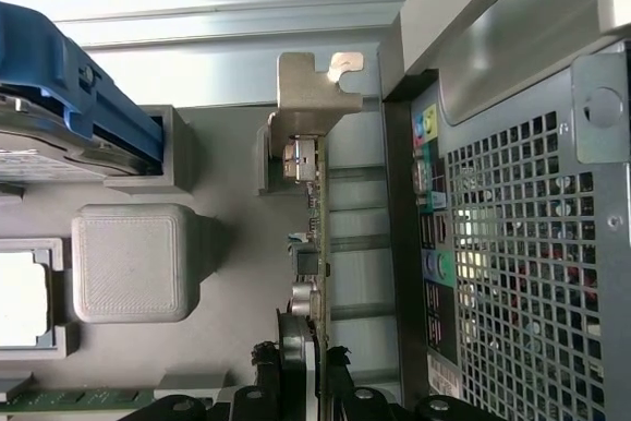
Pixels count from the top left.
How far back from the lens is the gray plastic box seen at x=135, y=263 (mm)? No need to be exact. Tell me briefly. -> Approximately 101 mm.
